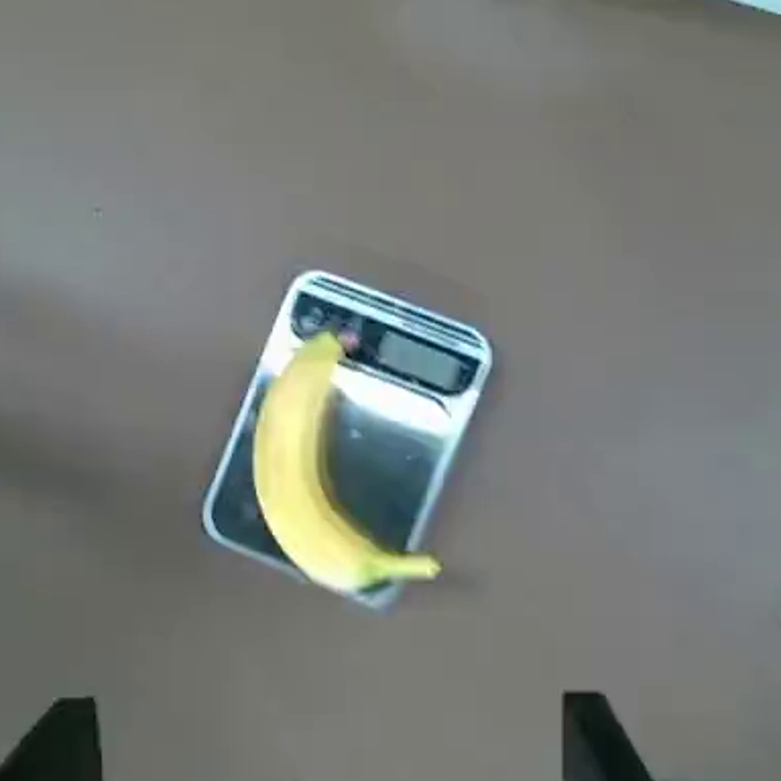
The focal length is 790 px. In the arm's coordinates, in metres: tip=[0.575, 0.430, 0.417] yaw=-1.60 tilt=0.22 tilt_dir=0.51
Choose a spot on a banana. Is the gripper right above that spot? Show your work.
Banana: pixel (330, 552)
Spot straight below the gripper: (436, 540)
Error right in the image ≈ -0.065 m
Error up in the image ≈ -0.004 m
Image right, in the arm's axes = (cos(yaw), sin(yaw)) = (cos(-1.60), sin(-1.60)) = (-0.029, -1.000)
Image up, in the arm's axes = (-sin(yaw), cos(yaw)) = (1.000, -0.029)
Move = error right * image right + error up * image up = -0.065 * (-0.029, -1.000) + (-0.004) * (1.000, -0.029) = (-0.002, 0.065) m
New position = tip + move = (0.575, 0.430) + (-0.002, 0.065) = (0.573, 0.495) m
Length of the move = sqrt((-0.002)^2 + 0.065^2) = 0.065 m
Lined up (within 0.02 m)? 0.065 >= 0.02, so no
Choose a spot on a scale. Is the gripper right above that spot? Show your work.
Scale: pixel (407, 385)
Spot straight below the gripper: (436, 540)
Error right in the image ≈ -0.017 m
Error up in the image ≈ 0.107 m
Image right, in the arm's axes = (cos(yaw), sin(yaw)) = (cos(-1.60), sin(-1.60)) = (-0.029, -1.000)
Image up, in the arm's axes = (-sin(yaw), cos(yaw)) = (1.000, -0.029)
Move = error right * image right + error up * image up = -0.017 * (-0.029, -1.000) + 0.107 * (1.000, -0.029) = (0.107, 0.014) m
New position = tip + move = (0.575, 0.430) + (0.107, 0.014) = (0.682, 0.444) m
Length of the move = sqrt(0.107^2 + 0.014^2) = 0.108 m
Lined up (within 0.02 m)? 0.108 >= 0.02, so no
